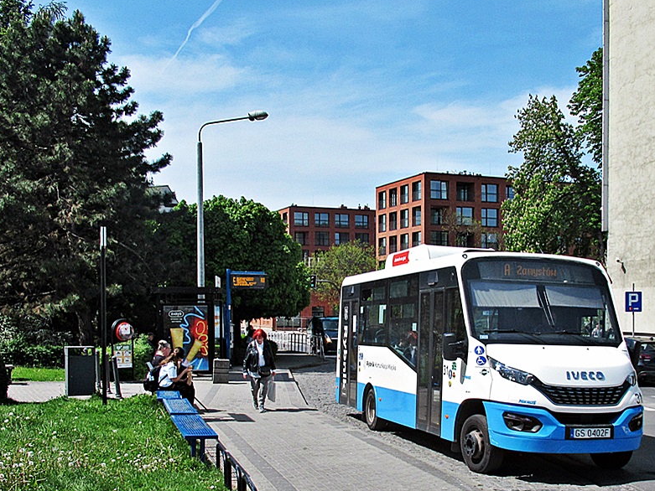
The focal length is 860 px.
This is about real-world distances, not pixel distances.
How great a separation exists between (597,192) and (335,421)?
35.8 meters

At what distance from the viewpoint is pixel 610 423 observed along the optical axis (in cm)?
976

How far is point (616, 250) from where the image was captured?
136 feet

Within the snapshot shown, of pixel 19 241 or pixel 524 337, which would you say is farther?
pixel 19 241

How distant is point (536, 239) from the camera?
46.3 m

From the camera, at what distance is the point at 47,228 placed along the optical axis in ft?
95.8

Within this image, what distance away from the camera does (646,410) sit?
57.5 ft

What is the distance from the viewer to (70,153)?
2911 cm

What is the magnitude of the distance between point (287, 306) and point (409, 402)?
32488 millimetres

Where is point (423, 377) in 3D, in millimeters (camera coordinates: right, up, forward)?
(1370, -1876, 12161)

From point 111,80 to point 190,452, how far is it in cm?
2463

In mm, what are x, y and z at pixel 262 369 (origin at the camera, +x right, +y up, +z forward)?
(-1276, -2423, 16894)

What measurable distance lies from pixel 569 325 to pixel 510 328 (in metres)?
0.77

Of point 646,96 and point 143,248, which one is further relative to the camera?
point 646,96

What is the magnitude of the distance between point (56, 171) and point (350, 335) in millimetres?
17162

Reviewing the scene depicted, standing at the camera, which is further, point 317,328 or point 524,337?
point 317,328

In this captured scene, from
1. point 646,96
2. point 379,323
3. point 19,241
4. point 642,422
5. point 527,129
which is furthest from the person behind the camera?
point 527,129

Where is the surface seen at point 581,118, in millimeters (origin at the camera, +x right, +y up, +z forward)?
(14429, 7212, 48473)

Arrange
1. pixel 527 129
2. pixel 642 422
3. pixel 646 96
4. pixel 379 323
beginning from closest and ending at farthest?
1. pixel 642 422
2. pixel 379 323
3. pixel 646 96
4. pixel 527 129

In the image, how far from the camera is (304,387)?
24.3 metres

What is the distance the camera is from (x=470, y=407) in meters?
10.7

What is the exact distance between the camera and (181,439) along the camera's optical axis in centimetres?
1058

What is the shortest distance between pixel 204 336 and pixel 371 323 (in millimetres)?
11500
